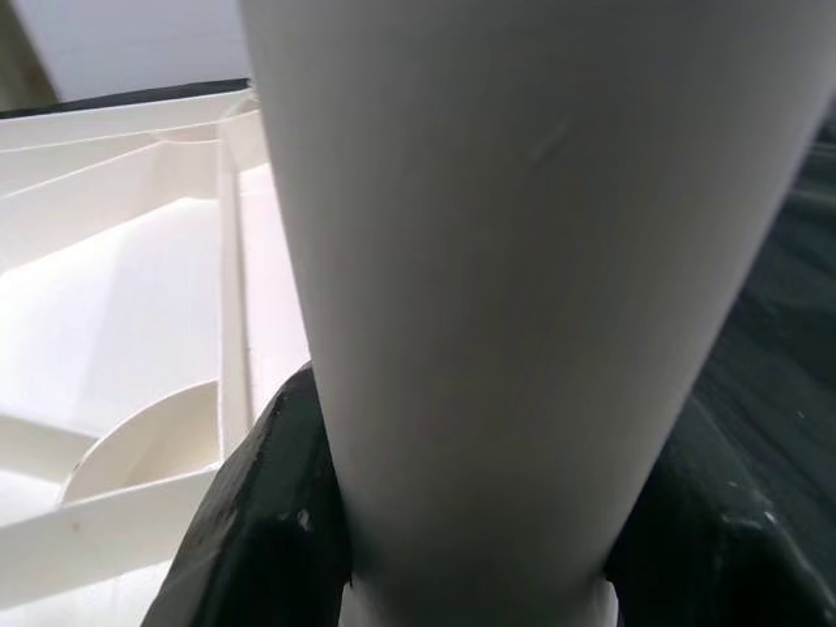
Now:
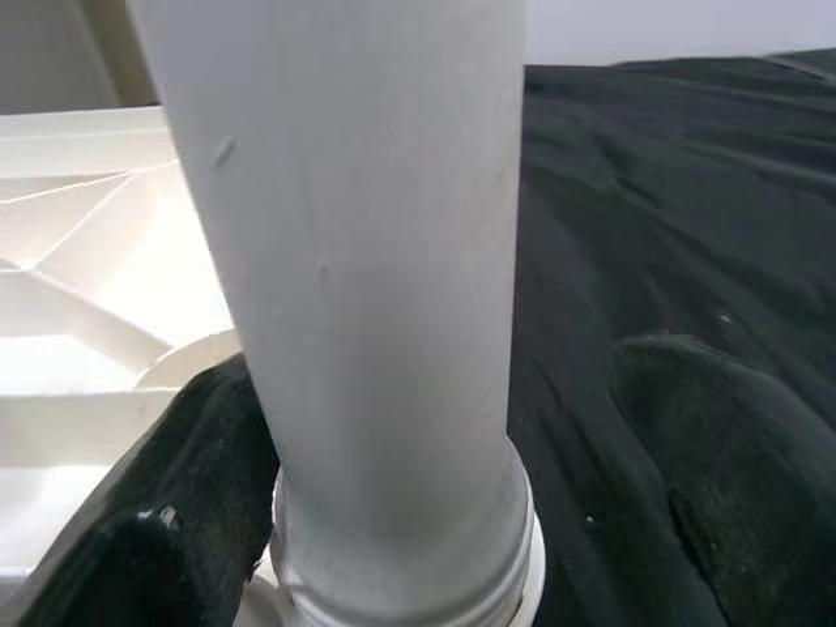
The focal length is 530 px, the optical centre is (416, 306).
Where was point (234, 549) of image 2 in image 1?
on the gripper
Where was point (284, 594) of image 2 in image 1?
out of view
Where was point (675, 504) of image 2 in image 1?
on the gripper
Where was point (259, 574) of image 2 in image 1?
out of view
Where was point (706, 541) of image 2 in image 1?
on the gripper
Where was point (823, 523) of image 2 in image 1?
out of view
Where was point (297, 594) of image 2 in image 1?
out of view
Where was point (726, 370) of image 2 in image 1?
on the gripper
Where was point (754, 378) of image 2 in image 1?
on the gripper
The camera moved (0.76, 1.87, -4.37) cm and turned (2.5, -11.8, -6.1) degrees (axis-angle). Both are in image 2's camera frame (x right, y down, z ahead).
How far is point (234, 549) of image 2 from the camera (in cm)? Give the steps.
Same point in image 1: it moves with the camera, so can't triangulate
Estimated depth ≈ 6.6 cm
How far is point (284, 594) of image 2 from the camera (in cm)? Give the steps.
Same point in image 1: out of view, so can't triangulate
Estimated depth ≈ 8.1 cm
